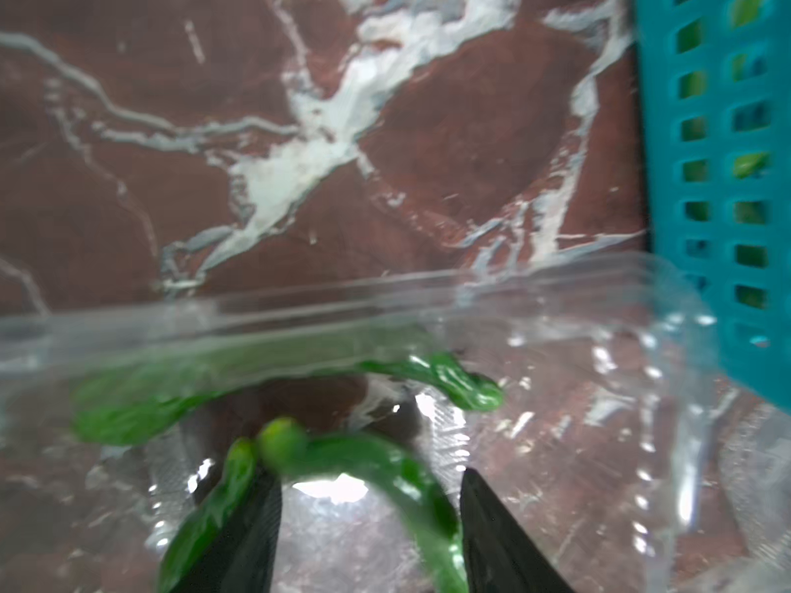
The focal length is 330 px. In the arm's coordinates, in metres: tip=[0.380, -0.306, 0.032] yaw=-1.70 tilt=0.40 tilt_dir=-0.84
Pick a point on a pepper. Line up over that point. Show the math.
Pepper: at (202, 526)
Where the gripper would land: (366, 477)
Error right in the picture ≈ -0.045 m
Error up in the picture ≈ -0.006 m
Picture right, in the arm's axes = (cos(yaw), sin(yaw)) = (cos(-1.70), sin(-1.70)) = (-0.129, -0.992)
Picture up, in the arm's axes = (-sin(yaw), cos(yaw)) = (0.992, -0.129)
Move = error right × picture right + error up × picture up = -0.045 × (-0.129, -0.992) + (-0.006) × (0.992, -0.129) = (0.000, 0.045) m
Target = tip + move = (0.380, -0.306) + (0.000, 0.045) = (0.380, -0.261) m
Length of the move = √(0.000² + 0.045²) = 0.045 m
Lined up before the move (within 0.02 m)? 0.045 ≥ 0.02, so no
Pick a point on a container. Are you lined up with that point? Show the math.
Container: at (24, 509)
Where the gripper would land: (366, 477)
Error right in the picture ≈ -0.089 m
Error up in the picture ≈ 0.001 m
Picture right, in the arm's axes = (cos(yaw), sin(yaw)) = (cos(-1.70), sin(-1.70)) = (-0.129, -0.992)
Picture up, in the arm's axes = (-sin(yaw), cos(yaw)) = (0.992, -0.129)
Move = error right × picture right + error up × picture up = -0.089 × (-0.129, -0.992) + 0.001 × (0.992, -0.129) = (0.012, 0.088) m
Target = tip + move = (0.380, -0.306) + (0.012, 0.088) = (0.392, -0.218) m
Length of the move = √(0.012² + 0.088²) = 0.089 m
Lined up (within 0.02 m)? 0.089 ≥ 0.02, so no
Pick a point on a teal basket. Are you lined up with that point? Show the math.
Teal basket: at (740, 63)
Where the gripper would land: (366, 477)
Error right in the picture ≈ 0.089 m
Error up in the picture ≈ 0.104 m
Picture right, in the arm's axes = (cos(yaw), sin(yaw)) = (cos(-1.70), sin(-1.70)) = (-0.129, -0.992)
Picture up, in the arm's axes = (-sin(yaw), cos(yaw)) = (0.992, -0.129)
Move = error right × picture right + error up × picture up = 0.089 × (-0.129, -0.992) + 0.104 × (0.992, -0.129) = (0.092, -0.102) m
Target = tip + move = (0.380, -0.306) + (0.092, -0.102) = (0.472, -0.408) m
Length of the move = √(0.092² + (-0.102)²) = 0.137 m
Lined up (within 0.02 m)? 0.137 ≥ 0.02, so no
